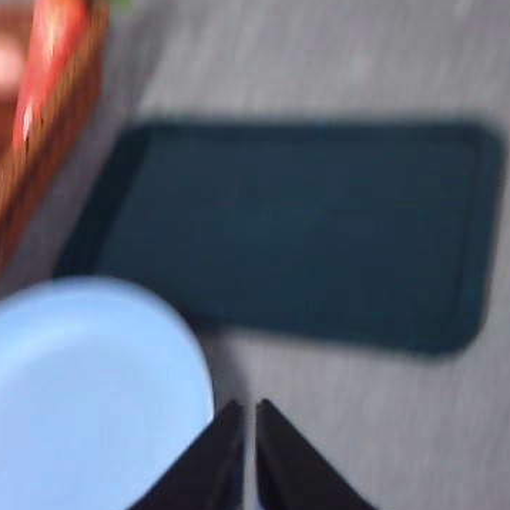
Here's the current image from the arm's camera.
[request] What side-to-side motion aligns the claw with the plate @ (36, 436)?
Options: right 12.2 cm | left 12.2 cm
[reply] left 12.2 cm
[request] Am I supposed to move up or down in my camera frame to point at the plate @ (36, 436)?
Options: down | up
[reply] down
